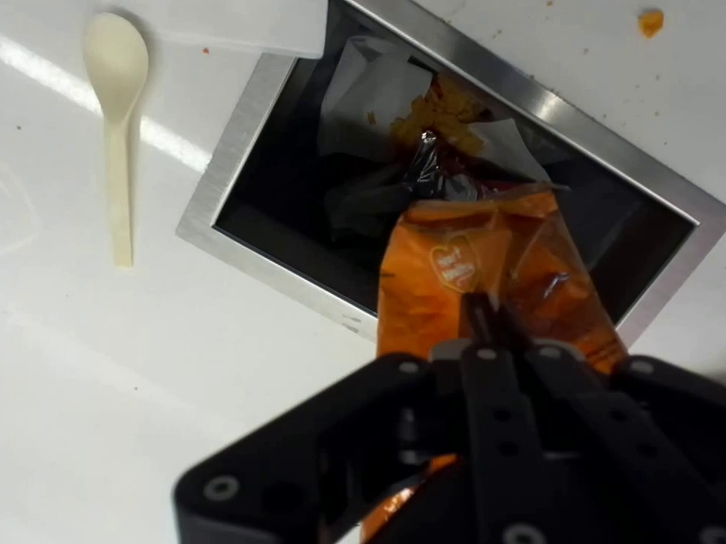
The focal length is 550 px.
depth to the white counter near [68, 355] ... 381 millimetres
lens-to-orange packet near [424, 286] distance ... 167 millimetres
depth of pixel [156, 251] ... 353 millimetres
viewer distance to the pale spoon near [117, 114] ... 321 millimetres
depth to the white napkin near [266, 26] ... 305 millimetres
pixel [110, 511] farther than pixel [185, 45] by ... 108 millimetres
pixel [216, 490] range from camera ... 86 millimetres
